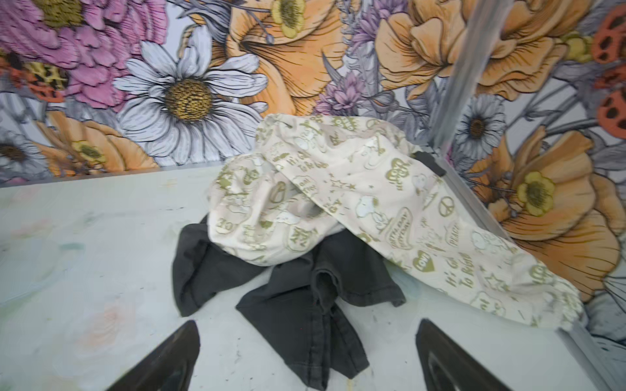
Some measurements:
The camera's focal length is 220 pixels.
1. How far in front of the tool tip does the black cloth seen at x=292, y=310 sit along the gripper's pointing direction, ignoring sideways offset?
Close to 12.0 cm.
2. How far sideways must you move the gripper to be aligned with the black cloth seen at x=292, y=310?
Estimate: 1.5 cm to the left.
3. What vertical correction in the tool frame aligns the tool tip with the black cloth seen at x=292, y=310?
It's 13.4 cm down.
